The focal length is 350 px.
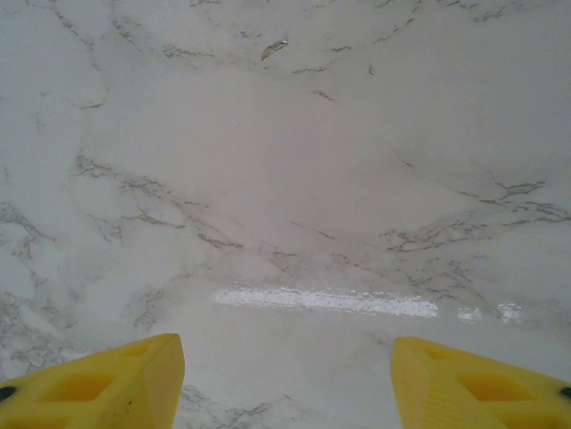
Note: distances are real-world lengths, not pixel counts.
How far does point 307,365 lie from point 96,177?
178 millimetres

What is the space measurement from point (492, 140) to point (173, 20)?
6.55 inches

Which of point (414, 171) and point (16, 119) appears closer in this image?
point (414, 171)

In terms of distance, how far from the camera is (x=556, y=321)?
16.2 centimetres

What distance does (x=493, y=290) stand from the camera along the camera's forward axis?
167 millimetres

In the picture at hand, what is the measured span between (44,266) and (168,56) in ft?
0.62

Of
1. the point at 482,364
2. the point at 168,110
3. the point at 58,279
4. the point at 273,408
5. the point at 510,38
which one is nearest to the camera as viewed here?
the point at 482,364

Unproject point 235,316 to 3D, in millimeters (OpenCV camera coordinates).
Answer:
(-31, 62, 219)

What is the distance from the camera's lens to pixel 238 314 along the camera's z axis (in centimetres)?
21.8

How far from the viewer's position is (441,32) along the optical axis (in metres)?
0.15

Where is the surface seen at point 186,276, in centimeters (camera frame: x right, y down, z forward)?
(-6.3, 3.8, 22.3)

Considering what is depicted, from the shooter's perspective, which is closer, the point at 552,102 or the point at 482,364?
the point at 482,364

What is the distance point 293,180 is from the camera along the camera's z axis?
18.4 centimetres

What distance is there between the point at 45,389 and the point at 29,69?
23.0cm

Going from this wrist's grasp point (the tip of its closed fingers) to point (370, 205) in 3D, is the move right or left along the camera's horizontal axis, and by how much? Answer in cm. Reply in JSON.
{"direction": "right", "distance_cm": 4.2}

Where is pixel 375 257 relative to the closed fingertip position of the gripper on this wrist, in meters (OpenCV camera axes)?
(0.046, -0.015, 0.088)

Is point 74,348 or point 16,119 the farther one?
point 74,348

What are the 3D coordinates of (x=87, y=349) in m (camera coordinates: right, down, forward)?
(-0.155, 0.104, 0.272)

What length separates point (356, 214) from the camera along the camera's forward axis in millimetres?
179

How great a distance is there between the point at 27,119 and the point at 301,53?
0.623 ft

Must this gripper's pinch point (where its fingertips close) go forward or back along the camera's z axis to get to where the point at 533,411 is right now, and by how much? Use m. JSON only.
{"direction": "back", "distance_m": 0.035}

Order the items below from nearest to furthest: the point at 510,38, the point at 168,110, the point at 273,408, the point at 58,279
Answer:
the point at 510,38, the point at 168,110, the point at 273,408, the point at 58,279

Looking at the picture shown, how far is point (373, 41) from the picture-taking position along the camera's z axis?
0.16 meters

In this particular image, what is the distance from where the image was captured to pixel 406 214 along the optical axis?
171mm

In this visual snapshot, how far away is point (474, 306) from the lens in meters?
0.17

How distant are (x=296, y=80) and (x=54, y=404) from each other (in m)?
0.15

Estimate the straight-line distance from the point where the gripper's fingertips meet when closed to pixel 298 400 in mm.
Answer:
151
